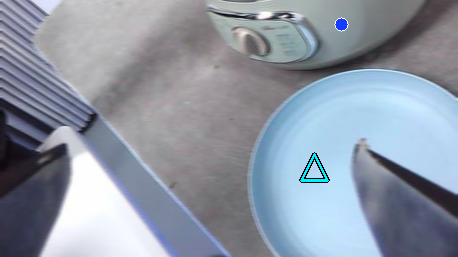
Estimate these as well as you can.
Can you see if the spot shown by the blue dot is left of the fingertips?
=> No
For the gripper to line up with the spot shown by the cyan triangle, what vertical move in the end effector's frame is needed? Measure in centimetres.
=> Jog 14.7 cm down.
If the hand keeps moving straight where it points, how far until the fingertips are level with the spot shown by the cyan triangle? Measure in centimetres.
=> 21.1 cm or so.
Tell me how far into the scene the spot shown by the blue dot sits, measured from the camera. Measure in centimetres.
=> It's roughly 36.5 cm from the lens.
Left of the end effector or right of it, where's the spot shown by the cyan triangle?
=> Right, I think.
